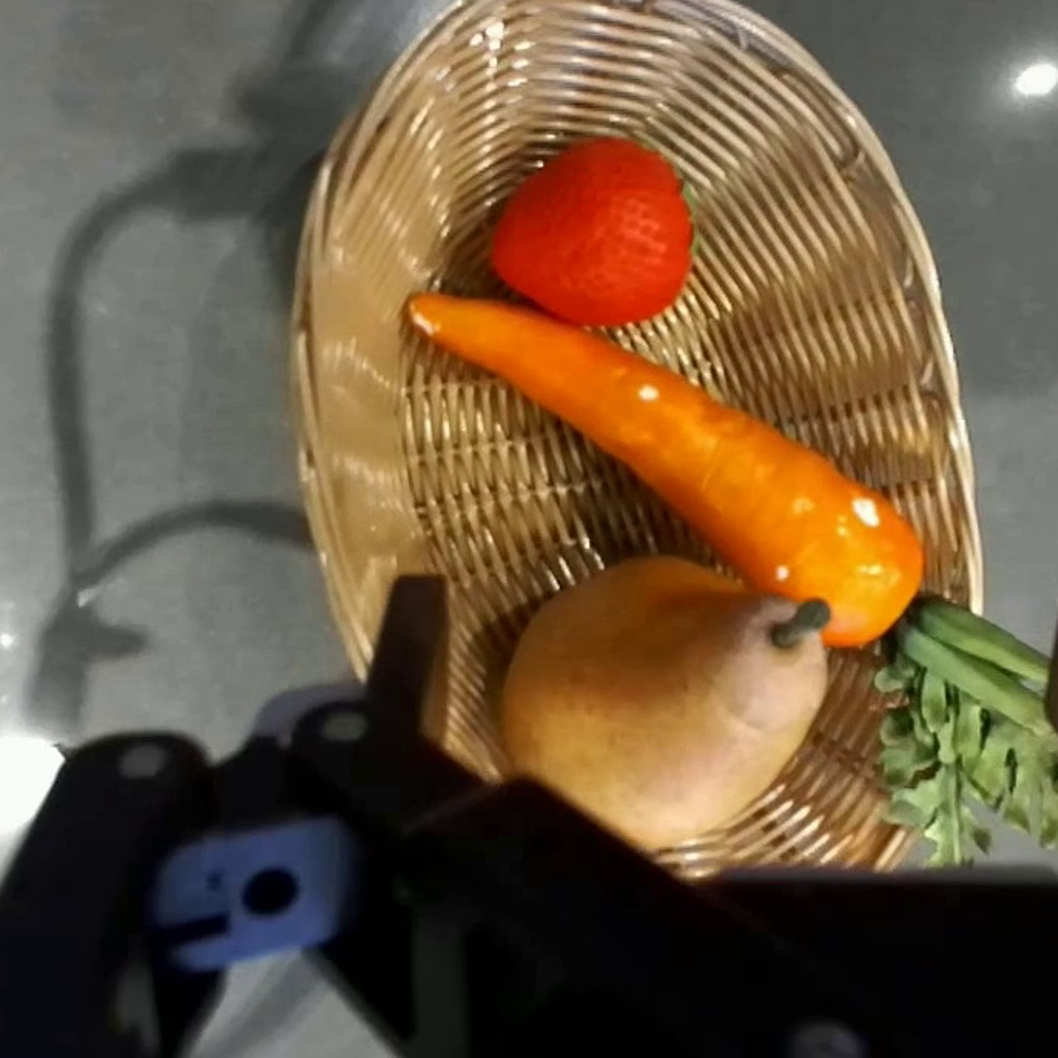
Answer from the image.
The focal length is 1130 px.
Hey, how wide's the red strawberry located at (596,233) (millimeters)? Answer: 46 millimeters.
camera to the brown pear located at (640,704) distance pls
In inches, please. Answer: 9.0 inches.
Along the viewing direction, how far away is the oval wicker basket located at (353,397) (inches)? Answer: 9.9 inches.
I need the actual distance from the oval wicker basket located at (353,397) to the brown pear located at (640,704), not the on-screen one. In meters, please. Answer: 0.092 meters.
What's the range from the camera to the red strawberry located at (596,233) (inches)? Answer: 10.1 inches.
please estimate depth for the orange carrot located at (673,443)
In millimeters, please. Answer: 270 millimeters.
